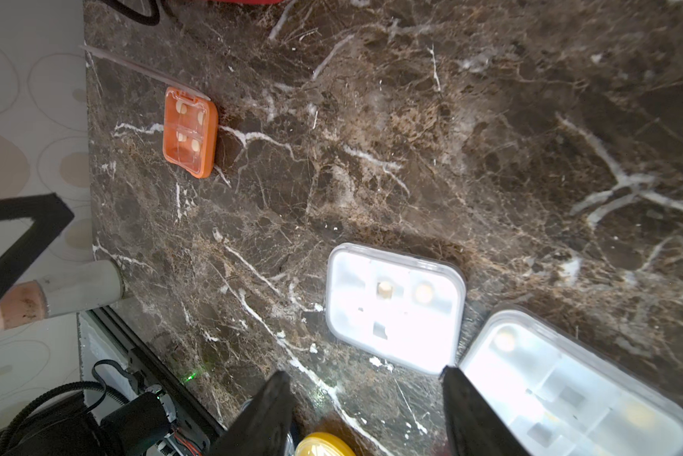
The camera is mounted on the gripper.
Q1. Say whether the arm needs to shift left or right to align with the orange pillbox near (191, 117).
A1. The answer is left.

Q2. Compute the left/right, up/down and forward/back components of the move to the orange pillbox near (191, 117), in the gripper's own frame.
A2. Move 16.9cm to the left, 6.5cm up and 20.7cm forward.

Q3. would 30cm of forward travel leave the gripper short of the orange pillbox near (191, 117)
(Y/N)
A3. N

